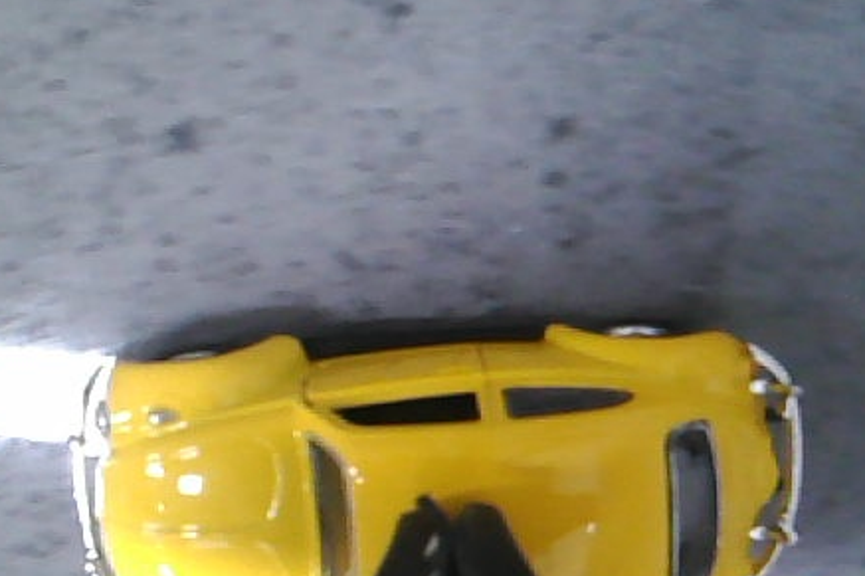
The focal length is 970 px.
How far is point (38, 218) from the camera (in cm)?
15.3
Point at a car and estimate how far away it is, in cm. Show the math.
Position in the image: (248, 476)
Edges: (79, 506), (800, 472)
Apparent size = √((800 - 79)² + (506 - 472)²) = 722 px
Real size ≈ 10.8 cm
Depth = focal length × real size / apparent size = 970 × 10.8 / 722 = 14.5 cm
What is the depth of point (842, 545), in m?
0.171
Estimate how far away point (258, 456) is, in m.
0.132
